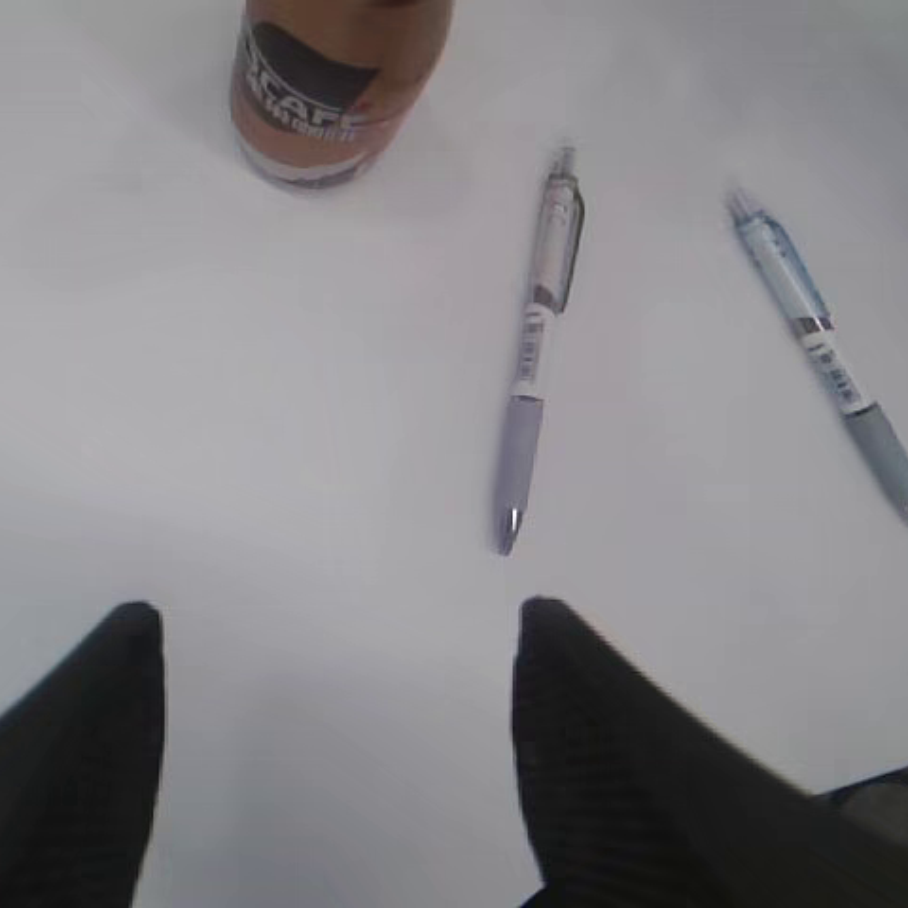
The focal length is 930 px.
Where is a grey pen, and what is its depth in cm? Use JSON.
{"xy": [560, 216], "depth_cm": 32.1}
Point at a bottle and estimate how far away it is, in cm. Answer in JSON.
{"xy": [330, 76], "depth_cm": 23.3}
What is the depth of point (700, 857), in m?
0.067
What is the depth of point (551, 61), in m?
0.330
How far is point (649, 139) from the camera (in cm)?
33.5
